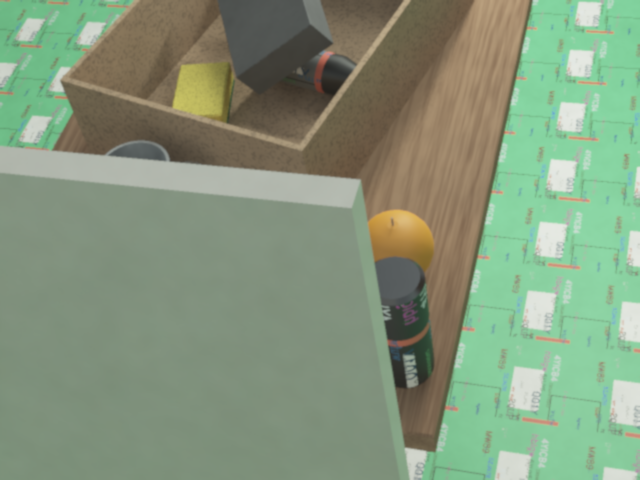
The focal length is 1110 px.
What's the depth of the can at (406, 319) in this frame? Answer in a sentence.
The can at (406, 319) sits about 0.93 m away.

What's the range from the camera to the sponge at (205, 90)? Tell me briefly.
About 1.27 m from the camera.

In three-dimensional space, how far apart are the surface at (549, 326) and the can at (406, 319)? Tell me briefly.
Roughly 1.02 m.

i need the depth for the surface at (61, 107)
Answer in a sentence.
The surface at (61, 107) sits about 2.45 m away.

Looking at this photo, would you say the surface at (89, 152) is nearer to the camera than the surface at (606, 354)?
Yes

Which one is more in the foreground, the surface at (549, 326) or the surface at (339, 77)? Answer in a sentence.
The surface at (339, 77) is the nearer one.

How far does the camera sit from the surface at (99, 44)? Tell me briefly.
About 1.21 m.

